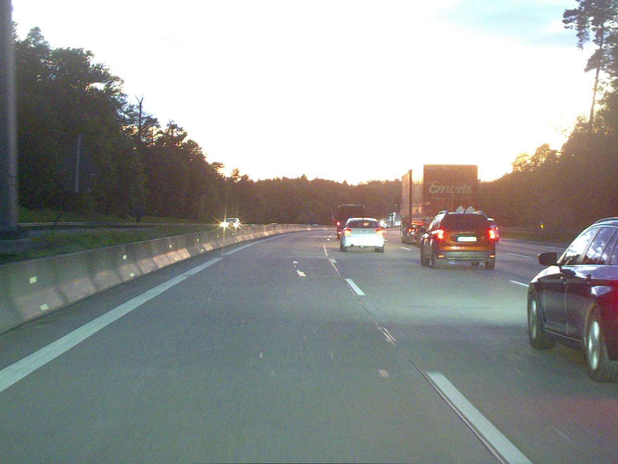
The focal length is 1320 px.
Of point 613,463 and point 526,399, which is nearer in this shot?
point 613,463

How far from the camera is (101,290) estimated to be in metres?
23.0

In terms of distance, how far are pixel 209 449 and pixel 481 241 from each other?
27.8 m

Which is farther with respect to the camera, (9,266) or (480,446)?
(9,266)

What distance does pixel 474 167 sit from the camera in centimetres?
6050

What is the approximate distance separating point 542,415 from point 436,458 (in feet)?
6.44

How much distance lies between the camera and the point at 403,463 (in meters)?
7.71

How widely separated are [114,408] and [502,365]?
172 inches

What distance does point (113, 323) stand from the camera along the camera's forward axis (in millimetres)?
16824

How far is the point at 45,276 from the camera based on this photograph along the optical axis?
19214mm

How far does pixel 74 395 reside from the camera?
34.2 feet

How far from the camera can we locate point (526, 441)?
8.52 m

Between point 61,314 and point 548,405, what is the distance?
947 centimetres

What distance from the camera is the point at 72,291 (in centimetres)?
2081

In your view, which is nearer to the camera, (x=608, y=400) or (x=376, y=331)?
(x=608, y=400)

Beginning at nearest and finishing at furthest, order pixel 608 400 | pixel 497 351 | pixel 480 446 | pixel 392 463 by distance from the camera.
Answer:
pixel 392 463, pixel 480 446, pixel 608 400, pixel 497 351

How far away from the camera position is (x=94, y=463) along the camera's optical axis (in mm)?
7611

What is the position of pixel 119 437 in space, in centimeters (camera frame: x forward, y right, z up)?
(856, -123, -132)

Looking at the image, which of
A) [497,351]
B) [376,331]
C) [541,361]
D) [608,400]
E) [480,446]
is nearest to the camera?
[480,446]

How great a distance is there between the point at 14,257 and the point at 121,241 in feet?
29.7

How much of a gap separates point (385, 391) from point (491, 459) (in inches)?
117

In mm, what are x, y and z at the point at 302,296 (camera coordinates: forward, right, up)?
(22369, -114, -1085)

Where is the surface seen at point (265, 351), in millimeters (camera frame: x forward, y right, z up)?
(13695, -455, -1224)
